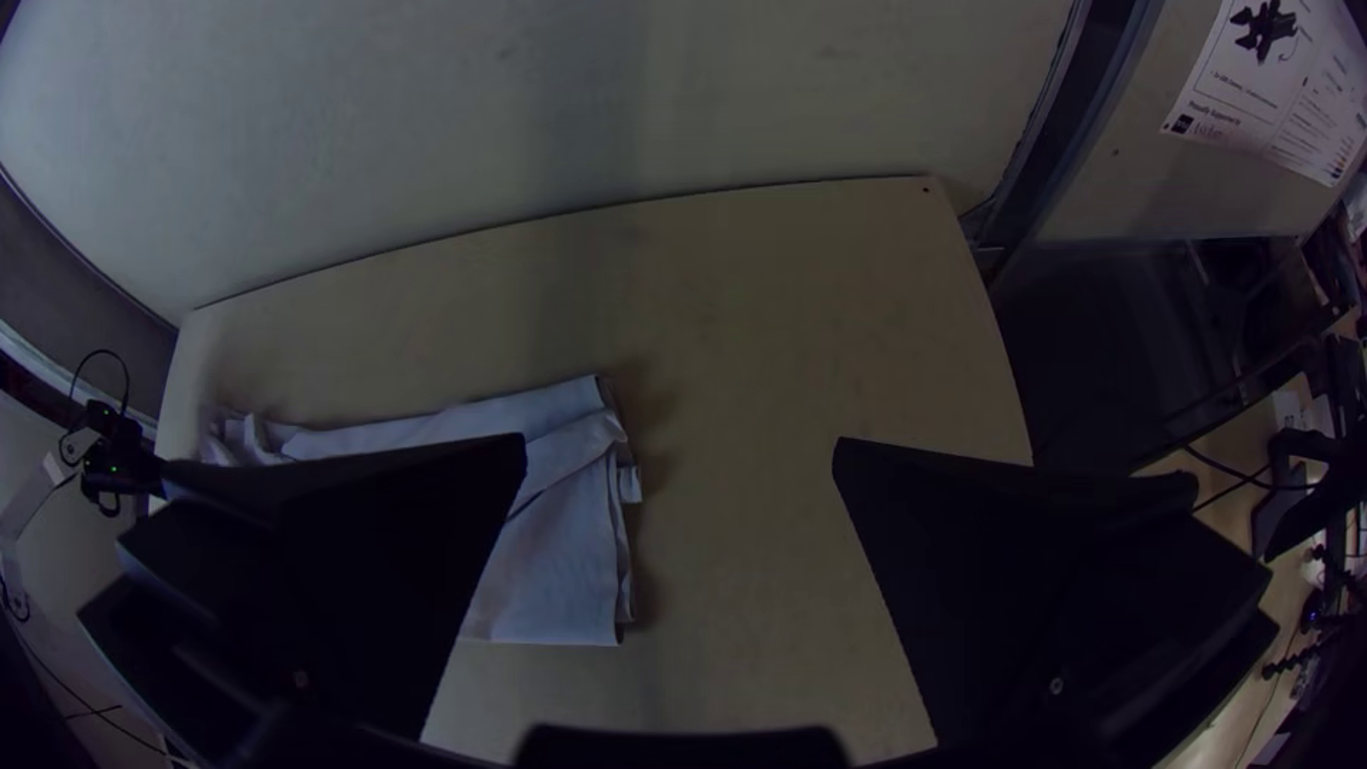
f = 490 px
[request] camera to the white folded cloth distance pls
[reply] ~12.9 inches
